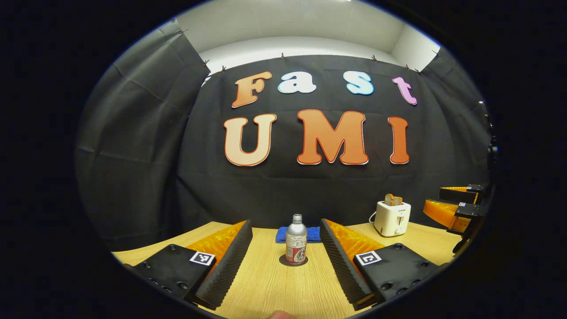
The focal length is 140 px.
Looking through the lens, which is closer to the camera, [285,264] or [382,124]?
[285,264]

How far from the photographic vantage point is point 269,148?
0.688m

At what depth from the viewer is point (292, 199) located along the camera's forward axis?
650 millimetres

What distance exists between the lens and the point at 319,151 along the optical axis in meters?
0.647

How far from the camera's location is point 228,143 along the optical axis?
28.80 inches

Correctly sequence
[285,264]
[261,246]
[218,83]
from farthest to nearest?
1. [218,83]
2. [261,246]
3. [285,264]

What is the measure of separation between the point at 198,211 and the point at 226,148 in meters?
0.463

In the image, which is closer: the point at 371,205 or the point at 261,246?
the point at 261,246

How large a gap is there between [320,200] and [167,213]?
0.858 m

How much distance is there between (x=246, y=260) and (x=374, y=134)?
2.780 ft

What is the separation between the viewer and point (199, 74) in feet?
2.790

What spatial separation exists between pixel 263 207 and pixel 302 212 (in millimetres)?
195

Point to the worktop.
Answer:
[284,292]

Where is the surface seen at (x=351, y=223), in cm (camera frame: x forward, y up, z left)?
(62.6, -36.7, -37.0)

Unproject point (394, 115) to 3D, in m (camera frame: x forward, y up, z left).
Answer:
(0.631, 0.333, -0.698)

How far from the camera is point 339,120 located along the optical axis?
0.650 metres

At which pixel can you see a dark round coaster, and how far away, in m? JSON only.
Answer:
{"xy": [284, 260], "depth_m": 0.347}

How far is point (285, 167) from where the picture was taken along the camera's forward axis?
2.179 ft

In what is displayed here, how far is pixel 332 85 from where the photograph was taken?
2.320 ft
